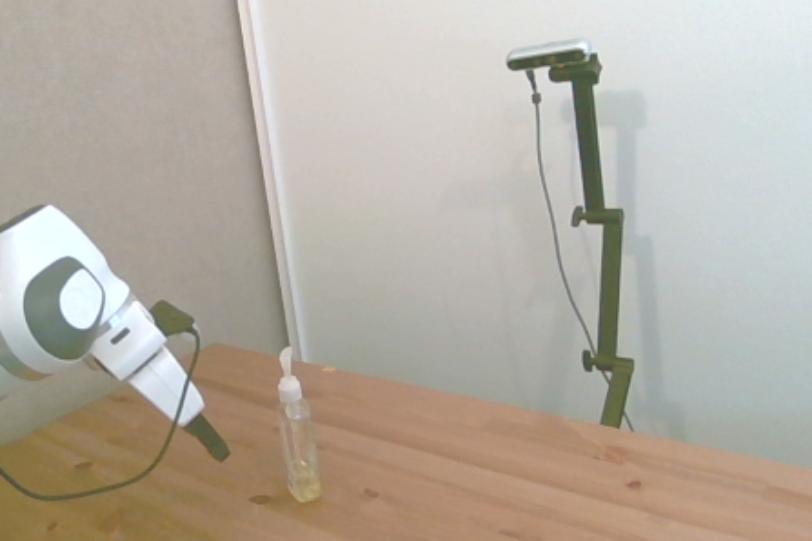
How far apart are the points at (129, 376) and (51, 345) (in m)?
0.107
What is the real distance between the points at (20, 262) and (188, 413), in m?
0.221
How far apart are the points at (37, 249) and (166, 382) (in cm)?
17.9
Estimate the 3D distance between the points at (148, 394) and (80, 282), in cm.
13.1
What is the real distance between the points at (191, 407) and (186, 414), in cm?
0.9
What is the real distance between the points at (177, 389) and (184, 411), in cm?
2.5
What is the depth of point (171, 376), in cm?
72.8
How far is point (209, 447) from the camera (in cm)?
81.5
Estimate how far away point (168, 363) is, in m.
0.728
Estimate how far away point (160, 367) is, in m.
0.726
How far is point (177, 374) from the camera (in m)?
0.731
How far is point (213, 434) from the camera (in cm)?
81.3
